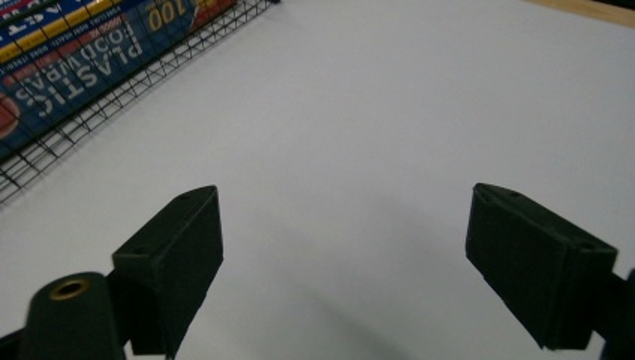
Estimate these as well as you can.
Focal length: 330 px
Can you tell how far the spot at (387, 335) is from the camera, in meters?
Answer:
0.151
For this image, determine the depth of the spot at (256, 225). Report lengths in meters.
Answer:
0.183
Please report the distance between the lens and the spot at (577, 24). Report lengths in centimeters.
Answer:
27.8
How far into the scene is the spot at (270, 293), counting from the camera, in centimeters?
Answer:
16.3
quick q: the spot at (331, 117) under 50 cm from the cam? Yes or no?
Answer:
Yes
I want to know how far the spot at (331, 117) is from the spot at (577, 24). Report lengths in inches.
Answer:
9.3
